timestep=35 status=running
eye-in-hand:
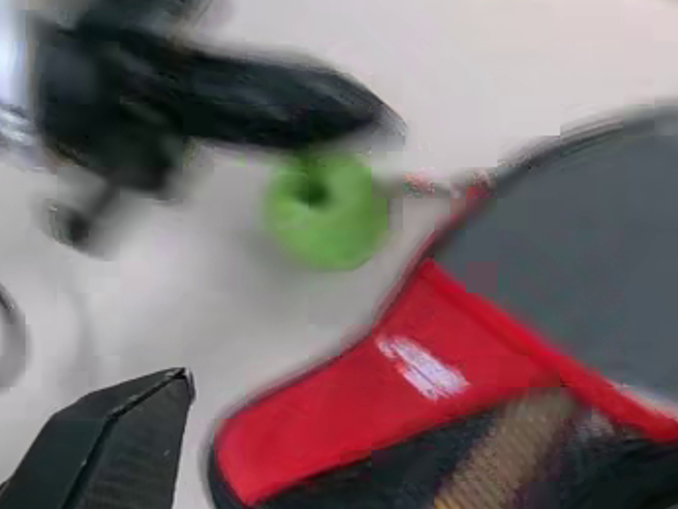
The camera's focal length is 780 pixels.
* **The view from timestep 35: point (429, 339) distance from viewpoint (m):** 0.273
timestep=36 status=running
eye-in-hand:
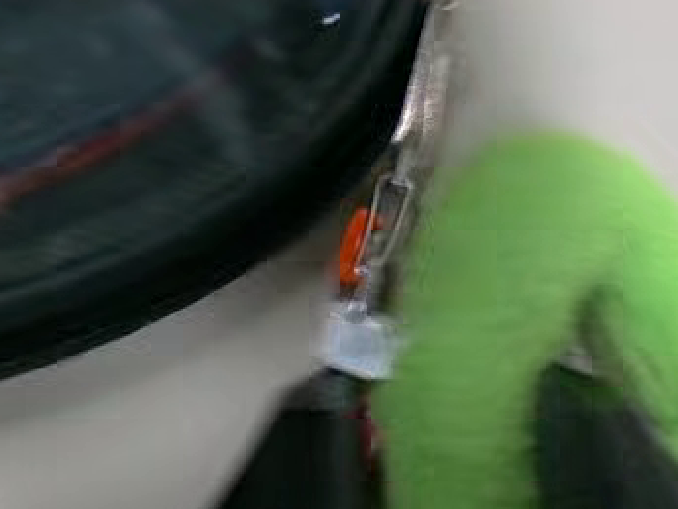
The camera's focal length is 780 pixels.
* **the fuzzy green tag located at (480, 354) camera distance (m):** 0.088
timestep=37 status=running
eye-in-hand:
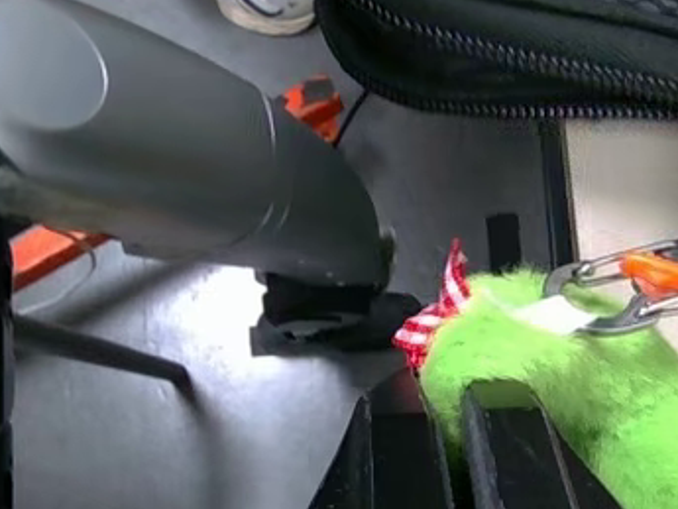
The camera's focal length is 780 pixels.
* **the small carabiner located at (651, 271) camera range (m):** 0.113
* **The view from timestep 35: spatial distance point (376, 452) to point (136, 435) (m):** 0.169
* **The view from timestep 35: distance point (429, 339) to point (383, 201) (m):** 0.096
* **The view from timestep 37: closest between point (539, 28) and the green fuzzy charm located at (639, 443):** green fuzzy charm located at (639, 443)
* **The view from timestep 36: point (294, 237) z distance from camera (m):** 0.096
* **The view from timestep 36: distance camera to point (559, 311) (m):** 0.093
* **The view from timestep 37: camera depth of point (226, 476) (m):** 0.882
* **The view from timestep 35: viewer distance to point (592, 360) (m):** 0.255
